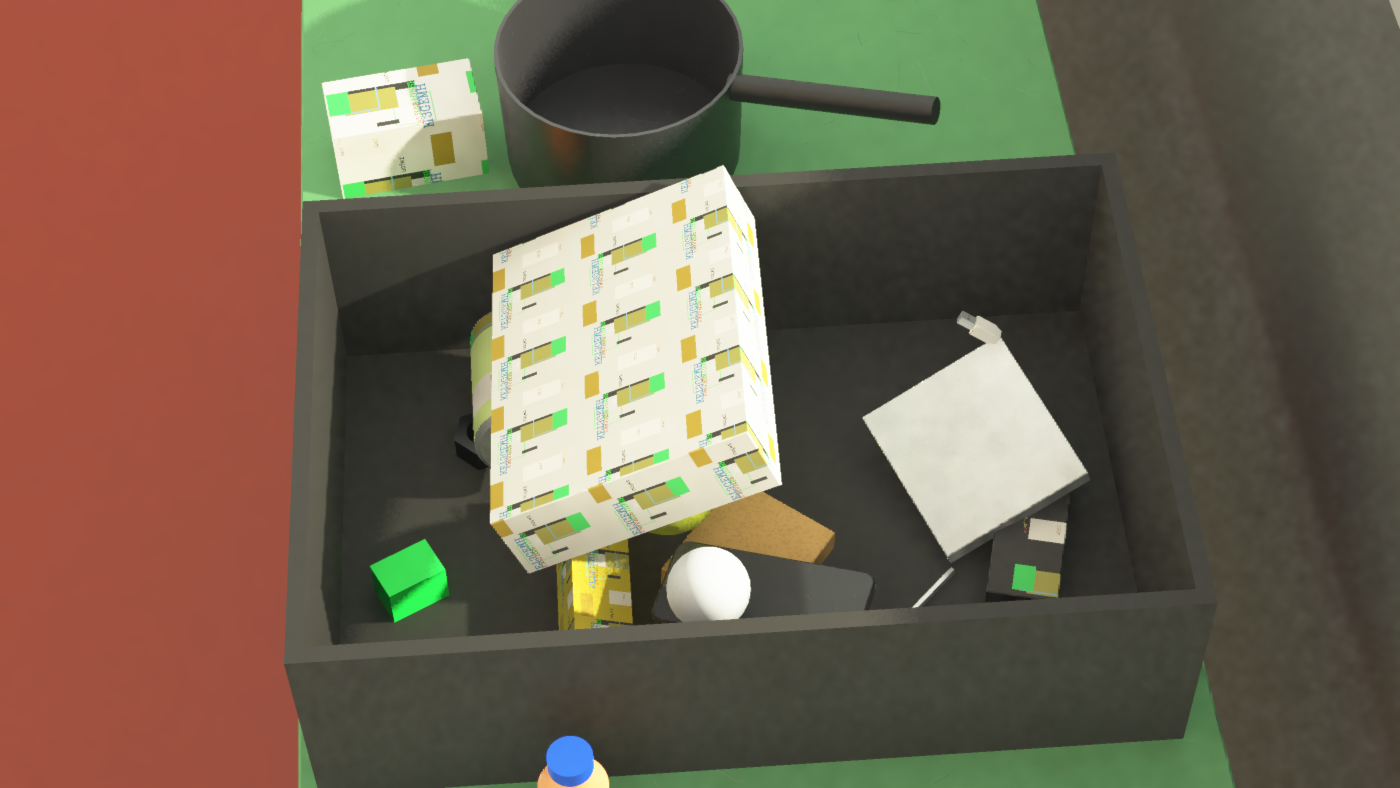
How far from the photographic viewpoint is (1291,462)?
1992mm

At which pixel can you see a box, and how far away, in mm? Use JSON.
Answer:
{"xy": [406, 128], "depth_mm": 2073}

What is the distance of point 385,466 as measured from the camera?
1.95 meters

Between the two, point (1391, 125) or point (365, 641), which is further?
point (365, 641)

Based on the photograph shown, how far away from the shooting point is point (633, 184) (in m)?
1.89

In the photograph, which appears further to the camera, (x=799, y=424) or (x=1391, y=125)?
(x=799, y=424)

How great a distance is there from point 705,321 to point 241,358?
1369 millimetres

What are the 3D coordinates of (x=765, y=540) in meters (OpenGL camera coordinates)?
(0.046, -0.103, -1.816)

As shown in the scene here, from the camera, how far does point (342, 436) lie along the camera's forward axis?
1.95 meters

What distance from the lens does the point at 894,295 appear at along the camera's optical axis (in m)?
2.00

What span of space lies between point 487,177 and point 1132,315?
58.8 cm

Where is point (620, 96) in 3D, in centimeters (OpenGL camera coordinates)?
(-6.7, 25.2, -218.2)

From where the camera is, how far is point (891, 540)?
1896 millimetres

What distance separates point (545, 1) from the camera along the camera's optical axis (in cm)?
212.2

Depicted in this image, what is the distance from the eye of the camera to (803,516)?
1.83 m

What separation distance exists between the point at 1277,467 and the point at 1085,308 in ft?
0.67

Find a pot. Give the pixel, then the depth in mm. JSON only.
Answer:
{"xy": [643, 90], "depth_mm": 2186}

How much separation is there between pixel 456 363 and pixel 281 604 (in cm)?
87.2

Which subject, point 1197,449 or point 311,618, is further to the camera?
point 1197,449
